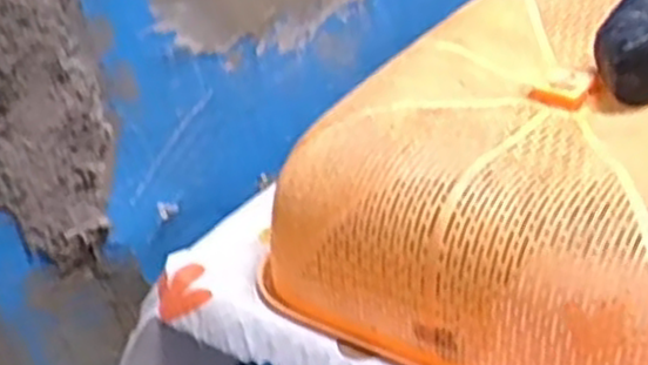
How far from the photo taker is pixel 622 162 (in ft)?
1.748

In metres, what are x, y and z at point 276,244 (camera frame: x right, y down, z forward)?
(-0.034, 0.045, 0.628)

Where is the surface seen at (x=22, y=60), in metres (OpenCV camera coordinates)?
(-0.220, -0.089, 0.672)

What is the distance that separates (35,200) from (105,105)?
0.309ft

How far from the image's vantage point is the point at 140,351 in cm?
72.1

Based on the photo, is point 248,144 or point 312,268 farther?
point 248,144

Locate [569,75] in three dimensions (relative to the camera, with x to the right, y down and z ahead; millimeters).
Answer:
(185, -81, 637)

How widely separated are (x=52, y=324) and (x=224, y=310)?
8.41 inches

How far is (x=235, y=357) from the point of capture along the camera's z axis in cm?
63.2

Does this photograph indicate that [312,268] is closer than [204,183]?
Yes

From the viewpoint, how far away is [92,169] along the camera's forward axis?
2.437 ft

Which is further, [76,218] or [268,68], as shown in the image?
[268,68]

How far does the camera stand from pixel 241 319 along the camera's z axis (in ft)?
2.087

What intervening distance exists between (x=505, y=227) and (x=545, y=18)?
0.958 ft

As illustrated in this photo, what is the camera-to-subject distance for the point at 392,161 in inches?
21.93

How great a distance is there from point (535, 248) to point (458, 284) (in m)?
0.056

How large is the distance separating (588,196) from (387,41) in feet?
1.494

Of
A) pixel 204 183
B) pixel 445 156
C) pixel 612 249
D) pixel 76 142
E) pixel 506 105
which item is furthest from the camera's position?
pixel 204 183

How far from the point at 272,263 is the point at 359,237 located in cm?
10.4

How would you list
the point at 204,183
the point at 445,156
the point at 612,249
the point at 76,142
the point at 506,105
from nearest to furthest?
the point at 612,249 < the point at 445,156 < the point at 506,105 < the point at 76,142 < the point at 204,183

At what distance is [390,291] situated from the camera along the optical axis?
0.561 meters

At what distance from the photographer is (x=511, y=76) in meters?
0.660

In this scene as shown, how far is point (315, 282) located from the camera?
1.981ft
